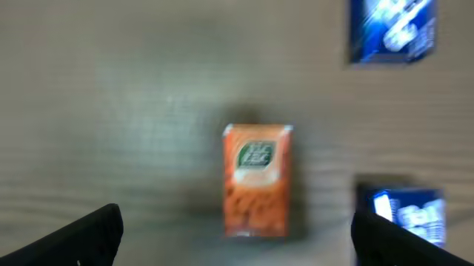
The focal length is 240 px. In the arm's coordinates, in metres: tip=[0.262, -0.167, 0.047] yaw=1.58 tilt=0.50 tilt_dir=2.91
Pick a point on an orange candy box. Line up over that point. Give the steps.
Orange candy box: at (257, 179)
Spot straight below the gripper: (228, 203)
Offset right in the picture ≈ 0.014 m
Offset up in the picture ≈ 0.013 m
Picture right, in the arm's axes = (cos(yaw), sin(yaw)) = (cos(1.58), sin(1.58)) = (-0.009, 1.000)
Picture up, in the arm's axes = (-sin(yaw), cos(yaw)) = (-1.000, -0.009)
Move = offset right × picture right + offset up × picture up = 0.014 × (-0.009, 1.000) + 0.013 × (-1.000, -0.009) = (-0.013, 0.014) m
Goal = tip + move = (0.262, -0.167) + (-0.013, 0.014) = (0.249, -0.153) m
Distance to move = √((-0.013)² + 0.014²) = 0.019 m
Lined up already (within 0.02 m)? 0.019 < 0.02, so yes
